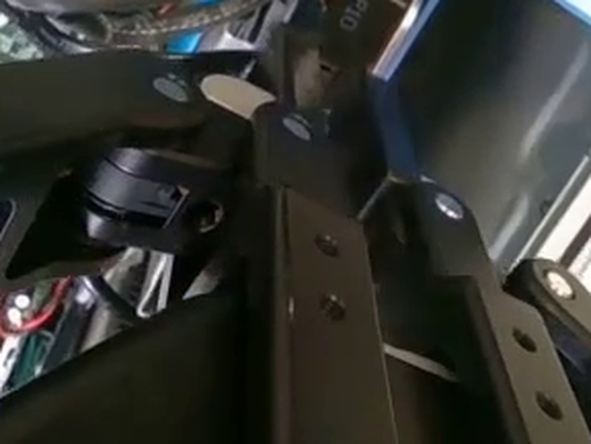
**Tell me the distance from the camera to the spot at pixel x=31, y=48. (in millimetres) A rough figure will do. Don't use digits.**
two hundred ninety-seven millimetres

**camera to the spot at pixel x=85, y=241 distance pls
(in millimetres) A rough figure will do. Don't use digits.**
one hundred seven millimetres

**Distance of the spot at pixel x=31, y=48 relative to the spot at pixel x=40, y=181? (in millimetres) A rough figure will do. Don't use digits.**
two hundred twenty-three millimetres

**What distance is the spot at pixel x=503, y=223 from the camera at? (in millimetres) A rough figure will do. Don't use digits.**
one hundred ninety-five millimetres

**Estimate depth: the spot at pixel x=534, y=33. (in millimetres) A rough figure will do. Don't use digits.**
two hundred twenty millimetres

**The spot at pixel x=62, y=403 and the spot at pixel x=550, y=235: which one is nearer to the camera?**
the spot at pixel x=62, y=403

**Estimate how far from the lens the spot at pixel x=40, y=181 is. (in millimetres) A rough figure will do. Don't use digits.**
ninety-four millimetres

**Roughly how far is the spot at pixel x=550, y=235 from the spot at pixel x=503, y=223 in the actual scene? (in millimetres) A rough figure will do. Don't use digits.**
twenty-five millimetres

